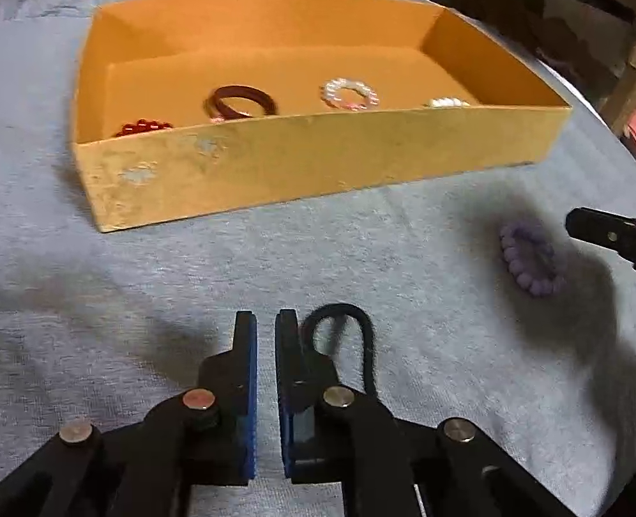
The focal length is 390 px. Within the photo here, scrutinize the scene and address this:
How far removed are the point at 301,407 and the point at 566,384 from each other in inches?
7.47

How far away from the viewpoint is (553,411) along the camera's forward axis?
0.586 feet

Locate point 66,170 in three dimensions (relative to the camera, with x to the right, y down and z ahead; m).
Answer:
(-0.159, -0.054, 0.208)

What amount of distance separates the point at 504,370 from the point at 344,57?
311 mm

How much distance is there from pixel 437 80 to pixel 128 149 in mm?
322

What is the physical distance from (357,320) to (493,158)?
17.8 cm

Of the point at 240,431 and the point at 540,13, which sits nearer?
the point at 240,431

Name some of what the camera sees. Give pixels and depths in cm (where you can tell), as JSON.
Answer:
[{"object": "red bead bracelet", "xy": [141, 127]}, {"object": "orange box", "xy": [323, 160], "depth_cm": 20.8}, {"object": "dark bangle", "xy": [240, 101]}]

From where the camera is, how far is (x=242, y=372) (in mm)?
94

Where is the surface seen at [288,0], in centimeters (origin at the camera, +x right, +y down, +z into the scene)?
(-1.9, -23.2, 30.0)

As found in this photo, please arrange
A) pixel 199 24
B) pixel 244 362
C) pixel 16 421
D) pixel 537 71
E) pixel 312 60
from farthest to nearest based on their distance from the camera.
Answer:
pixel 537 71
pixel 312 60
pixel 199 24
pixel 16 421
pixel 244 362

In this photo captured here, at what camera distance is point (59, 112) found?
239mm

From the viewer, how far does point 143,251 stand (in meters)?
0.190

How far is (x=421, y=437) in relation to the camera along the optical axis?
0.078 meters

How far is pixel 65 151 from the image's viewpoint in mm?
217

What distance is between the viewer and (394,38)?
0.378m

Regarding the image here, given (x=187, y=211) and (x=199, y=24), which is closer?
(x=187, y=211)

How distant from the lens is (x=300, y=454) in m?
0.073
